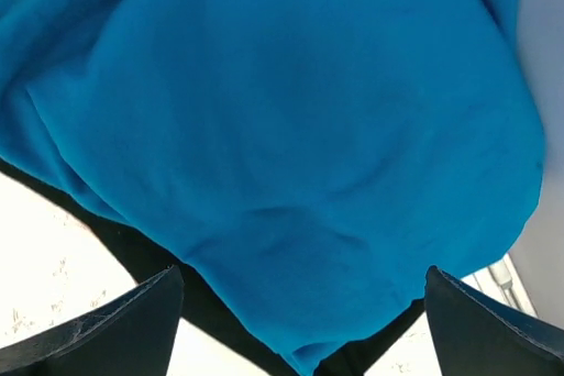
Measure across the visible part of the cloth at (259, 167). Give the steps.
True size ≈ 22.7 cm
Endpoints: (19, 167), (541, 167)
Size in pixels = 541 - 19 = 522 px
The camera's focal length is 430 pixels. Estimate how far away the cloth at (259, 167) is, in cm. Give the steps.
Distance from the camera = focal length · true size / size in pixels = 430 · 22.7 / 522 = 18.7 cm
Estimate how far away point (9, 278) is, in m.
0.291
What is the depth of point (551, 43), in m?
0.174
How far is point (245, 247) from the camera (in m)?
0.184
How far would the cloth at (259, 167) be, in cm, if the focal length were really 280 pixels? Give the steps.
Distance from the camera = focal length · true size / size in pixels = 280 · 22.7 / 522 = 12.2 cm
